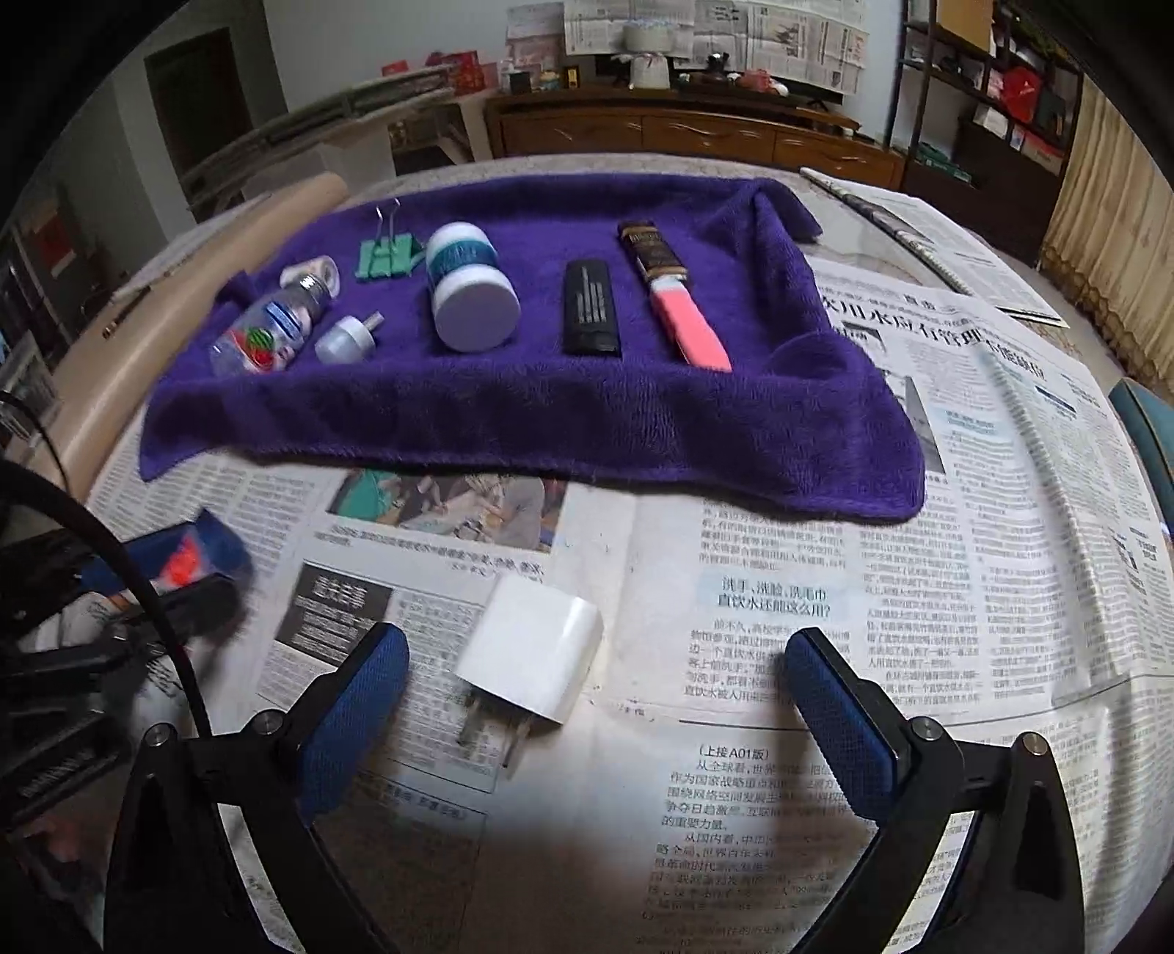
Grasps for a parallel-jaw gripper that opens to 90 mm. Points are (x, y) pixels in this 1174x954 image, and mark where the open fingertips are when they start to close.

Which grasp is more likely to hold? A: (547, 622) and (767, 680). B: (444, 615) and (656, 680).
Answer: B

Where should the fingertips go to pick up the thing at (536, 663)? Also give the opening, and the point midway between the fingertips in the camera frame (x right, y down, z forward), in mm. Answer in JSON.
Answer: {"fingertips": [[457, 627], [630, 691]], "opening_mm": 50, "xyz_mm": [-14, 41, 111]}

